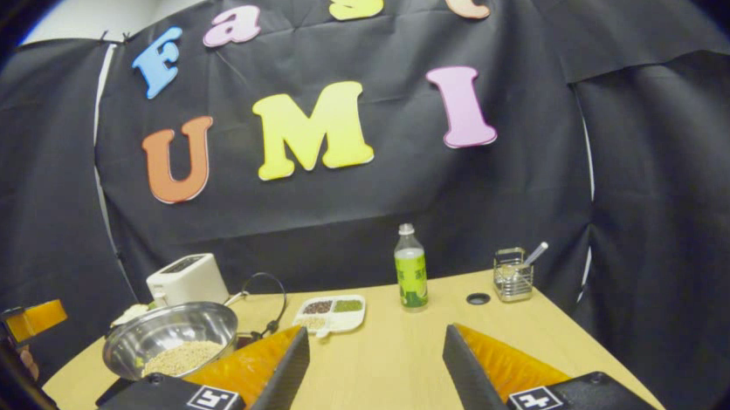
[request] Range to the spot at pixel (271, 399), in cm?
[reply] 7.4 cm.
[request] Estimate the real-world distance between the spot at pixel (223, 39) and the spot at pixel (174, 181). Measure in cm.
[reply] 62.4 cm.
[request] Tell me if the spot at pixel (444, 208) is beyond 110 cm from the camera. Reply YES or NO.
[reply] NO.
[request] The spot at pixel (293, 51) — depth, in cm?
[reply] 81.3 cm.
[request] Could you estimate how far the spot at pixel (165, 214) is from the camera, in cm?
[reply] 79.3 cm.
